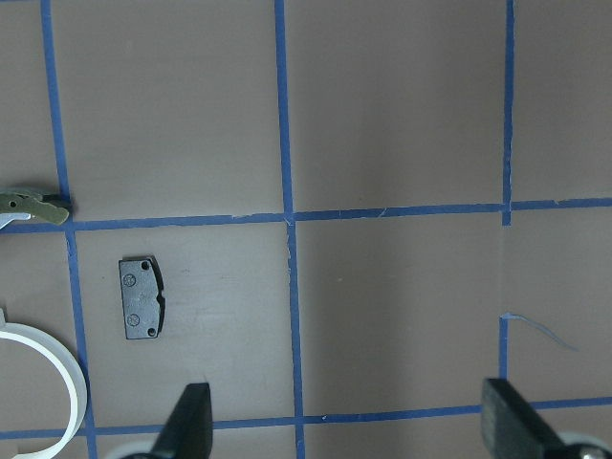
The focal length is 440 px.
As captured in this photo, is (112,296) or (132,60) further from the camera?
(112,296)

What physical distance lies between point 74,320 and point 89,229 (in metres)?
0.11

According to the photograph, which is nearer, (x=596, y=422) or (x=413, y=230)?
(x=413, y=230)

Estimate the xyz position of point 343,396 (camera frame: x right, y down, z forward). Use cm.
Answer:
(4.1, 19.2, 51.6)

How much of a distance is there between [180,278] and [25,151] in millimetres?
211

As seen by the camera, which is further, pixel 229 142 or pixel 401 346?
pixel 401 346

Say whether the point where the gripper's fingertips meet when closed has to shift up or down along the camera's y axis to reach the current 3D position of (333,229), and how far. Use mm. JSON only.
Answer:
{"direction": "up", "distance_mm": 60}

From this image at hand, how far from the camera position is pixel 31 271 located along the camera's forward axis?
48.6 cm

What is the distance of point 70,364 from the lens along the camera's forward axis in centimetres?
48.7

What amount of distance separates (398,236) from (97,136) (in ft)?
1.12

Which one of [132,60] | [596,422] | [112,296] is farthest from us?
[596,422]

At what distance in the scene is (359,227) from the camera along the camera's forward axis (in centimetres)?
49.2

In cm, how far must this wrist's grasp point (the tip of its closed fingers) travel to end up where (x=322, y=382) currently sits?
37.2

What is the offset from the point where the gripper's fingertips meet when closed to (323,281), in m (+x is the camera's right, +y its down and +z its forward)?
(0.005, -0.001, 0.338)

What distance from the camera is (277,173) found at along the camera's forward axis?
0.48 meters

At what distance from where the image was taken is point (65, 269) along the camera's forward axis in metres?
0.49

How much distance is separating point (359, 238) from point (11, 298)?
0.39m

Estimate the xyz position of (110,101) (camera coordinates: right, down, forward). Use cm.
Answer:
(-20.9, -13.7, 46.7)

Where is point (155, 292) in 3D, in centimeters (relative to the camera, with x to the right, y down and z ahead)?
(-16.7, 6.6, 48.4)

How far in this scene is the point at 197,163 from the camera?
18.81 inches

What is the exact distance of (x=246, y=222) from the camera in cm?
48.7

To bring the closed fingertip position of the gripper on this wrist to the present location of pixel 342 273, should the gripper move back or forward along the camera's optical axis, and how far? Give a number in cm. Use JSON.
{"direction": "forward", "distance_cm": 33.8}

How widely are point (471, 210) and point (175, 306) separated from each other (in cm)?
34.7

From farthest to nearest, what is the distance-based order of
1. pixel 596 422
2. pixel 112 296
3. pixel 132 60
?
pixel 596 422
pixel 112 296
pixel 132 60

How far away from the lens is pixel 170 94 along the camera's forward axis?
468mm

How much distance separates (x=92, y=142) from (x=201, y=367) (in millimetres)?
275

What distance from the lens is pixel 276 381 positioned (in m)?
0.51
